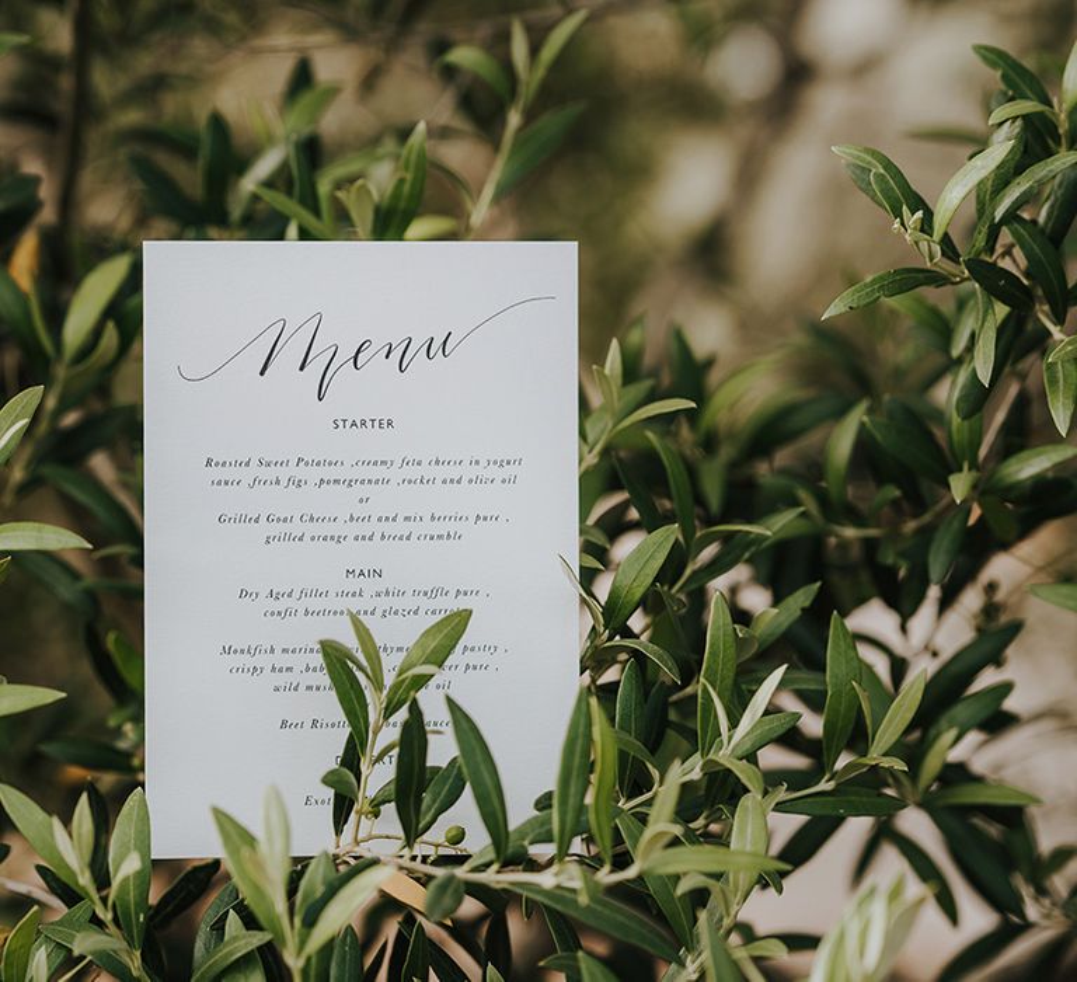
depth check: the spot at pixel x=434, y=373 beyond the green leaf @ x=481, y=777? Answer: yes
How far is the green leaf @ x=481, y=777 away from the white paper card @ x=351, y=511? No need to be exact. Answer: Straight line: 12 centimeters.
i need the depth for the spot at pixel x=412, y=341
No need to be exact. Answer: That's 58 centimeters.
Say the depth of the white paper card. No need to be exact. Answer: Approximately 57 centimeters.
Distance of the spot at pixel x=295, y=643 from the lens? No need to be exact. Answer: The depth is 57 centimeters.
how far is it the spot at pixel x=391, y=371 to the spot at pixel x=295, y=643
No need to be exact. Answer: Looks like 10 centimeters.
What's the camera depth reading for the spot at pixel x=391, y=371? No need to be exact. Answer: I'd estimate 58 centimeters.
